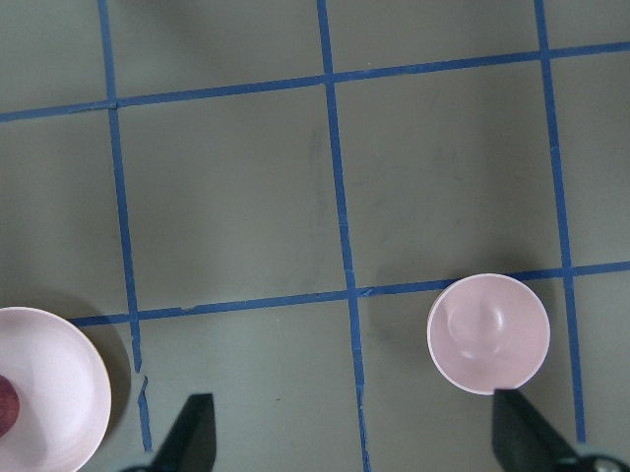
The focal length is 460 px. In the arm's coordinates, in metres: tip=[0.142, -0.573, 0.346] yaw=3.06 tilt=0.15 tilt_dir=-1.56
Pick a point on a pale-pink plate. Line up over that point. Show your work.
Pale-pink plate: pixel (488, 322)
Spot straight below the gripper: (336, 305)
Error right in the picture ≈ 0.164 m
Error up in the picture ≈ -0.021 m
Picture right, in the arm's axes = (cos(yaw), sin(yaw)) = (cos(3.06), sin(3.06)) = (-0.997, 0.082)
Picture up, in the arm's axes = (-sin(yaw), cos(yaw)) = (-0.082, -0.997)
Move = error right · picture right + error up · picture up = 0.164 · (-0.997, 0.082) + (-0.021) · (-0.082, -0.997) = (-0.162, 0.034) m
New position = tip + move = (0.142, -0.573) + (-0.162, 0.034) = (-0.020, -0.539) m
Distance to move = √((-0.162)² + 0.034²) = 0.166 m
Lined up before the move (within 0.02 m)? 0.166 ≥ 0.02, so no
